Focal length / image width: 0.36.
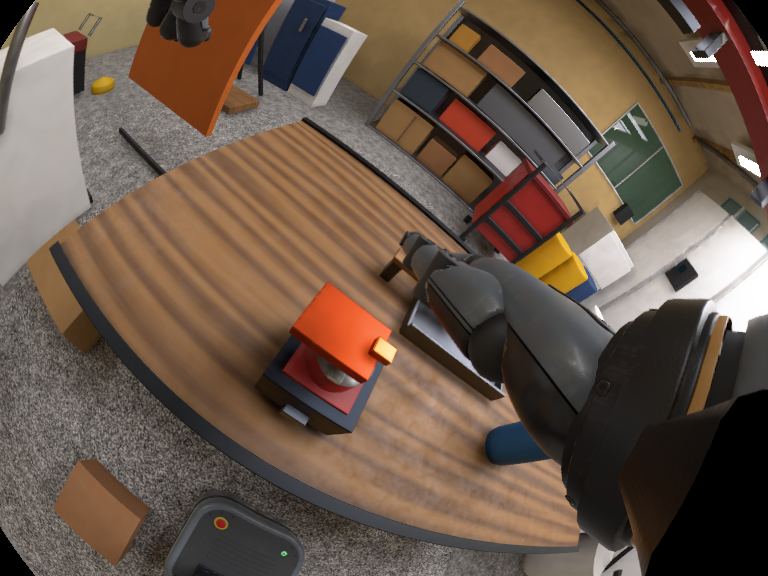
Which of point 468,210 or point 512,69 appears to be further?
point 468,210

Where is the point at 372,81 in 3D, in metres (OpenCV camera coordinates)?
(-0.202, -3.636, 3.843)

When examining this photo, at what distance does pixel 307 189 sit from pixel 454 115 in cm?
294.4

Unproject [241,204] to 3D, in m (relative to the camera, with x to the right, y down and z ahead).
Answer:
(-0.288, -0.169, 0.482)

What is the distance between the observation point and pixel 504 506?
443mm

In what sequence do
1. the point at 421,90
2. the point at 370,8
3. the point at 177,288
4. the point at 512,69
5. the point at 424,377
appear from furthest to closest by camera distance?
1. the point at 370,8
2. the point at 421,90
3. the point at 512,69
4. the point at 424,377
5. the point at 177,288

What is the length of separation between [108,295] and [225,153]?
16.65 inches

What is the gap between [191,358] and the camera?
12.15 inches

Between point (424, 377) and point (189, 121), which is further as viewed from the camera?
point (189, 121)

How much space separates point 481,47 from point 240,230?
3676 millimetres

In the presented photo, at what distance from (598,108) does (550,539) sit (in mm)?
5152

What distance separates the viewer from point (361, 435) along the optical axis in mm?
391

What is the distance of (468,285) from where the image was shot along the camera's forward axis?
9.7 cm

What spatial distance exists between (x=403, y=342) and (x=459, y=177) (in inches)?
125.88

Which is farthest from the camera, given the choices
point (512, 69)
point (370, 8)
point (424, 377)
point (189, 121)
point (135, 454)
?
point (370, 8)

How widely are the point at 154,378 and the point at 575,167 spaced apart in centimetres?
527.3

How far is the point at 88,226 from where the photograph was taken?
265 millimetres

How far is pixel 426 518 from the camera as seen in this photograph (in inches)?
14.04

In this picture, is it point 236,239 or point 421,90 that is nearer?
point 236,239

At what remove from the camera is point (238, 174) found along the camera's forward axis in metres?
0.513

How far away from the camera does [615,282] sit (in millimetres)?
3361

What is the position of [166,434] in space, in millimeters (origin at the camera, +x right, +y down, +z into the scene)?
(-872, 587, 733)

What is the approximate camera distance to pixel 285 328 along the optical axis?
417 mm
